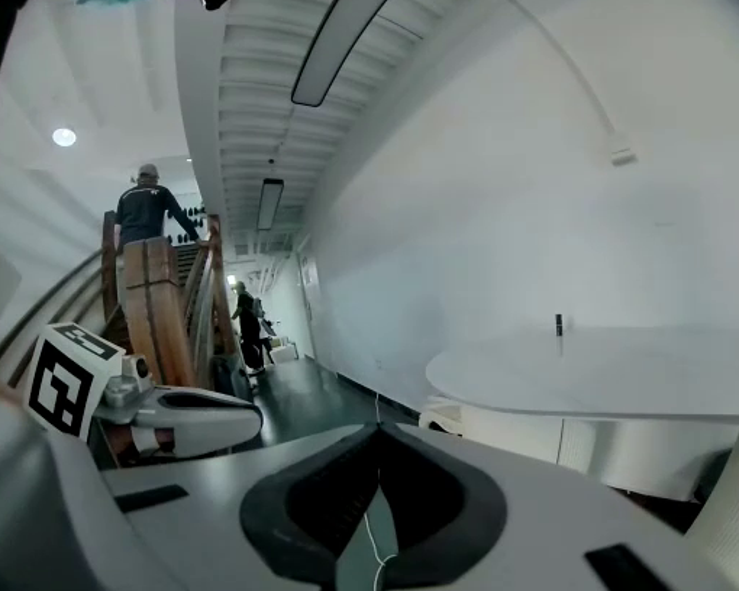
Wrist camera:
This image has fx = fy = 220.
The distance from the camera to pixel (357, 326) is 81.8 inches.
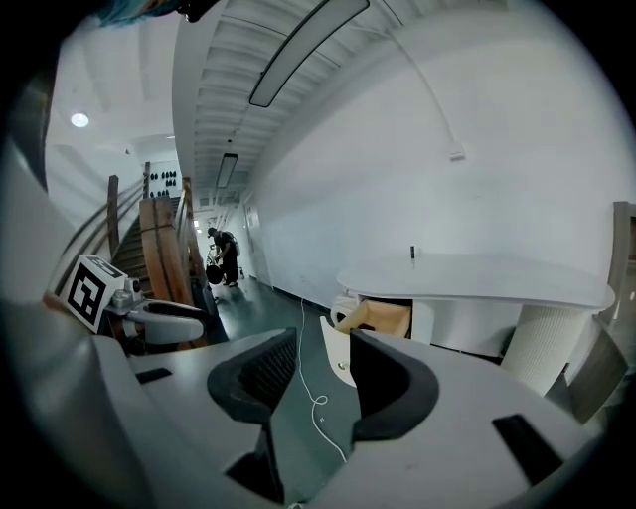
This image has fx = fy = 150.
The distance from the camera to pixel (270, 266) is 106.7 inches.
